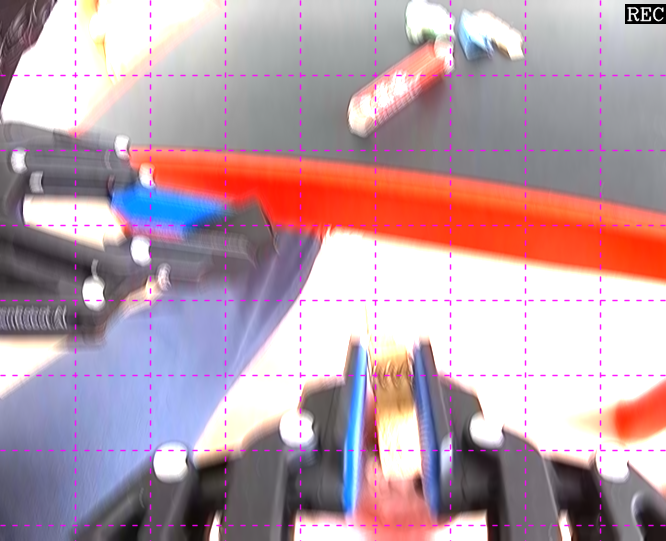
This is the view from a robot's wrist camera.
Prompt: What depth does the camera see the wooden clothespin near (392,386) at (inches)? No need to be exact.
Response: 5 inches.

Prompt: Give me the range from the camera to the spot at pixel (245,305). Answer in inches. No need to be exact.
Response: 17 inches.

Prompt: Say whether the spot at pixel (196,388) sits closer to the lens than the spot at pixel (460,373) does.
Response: Yes.

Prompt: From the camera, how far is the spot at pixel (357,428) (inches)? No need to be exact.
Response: 3 inches.

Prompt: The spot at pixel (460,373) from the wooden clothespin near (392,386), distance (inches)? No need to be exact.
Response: 21 inches.

